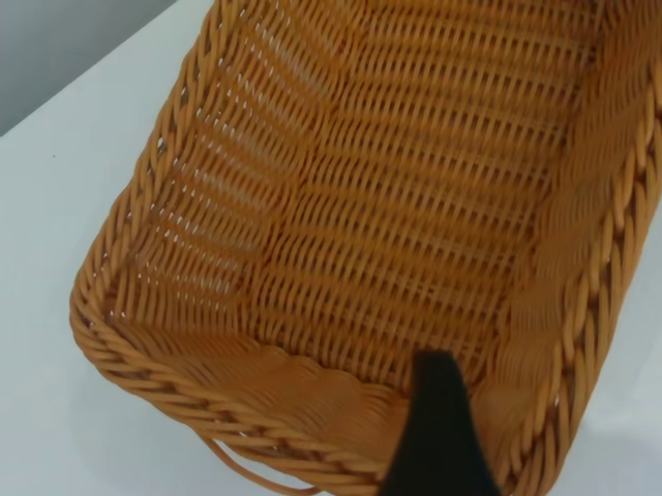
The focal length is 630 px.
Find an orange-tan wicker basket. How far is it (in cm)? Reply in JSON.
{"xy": [373, 181], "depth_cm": 33.3}
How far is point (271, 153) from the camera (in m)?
0.337
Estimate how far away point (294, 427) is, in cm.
22.9
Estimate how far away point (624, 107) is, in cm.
25.9
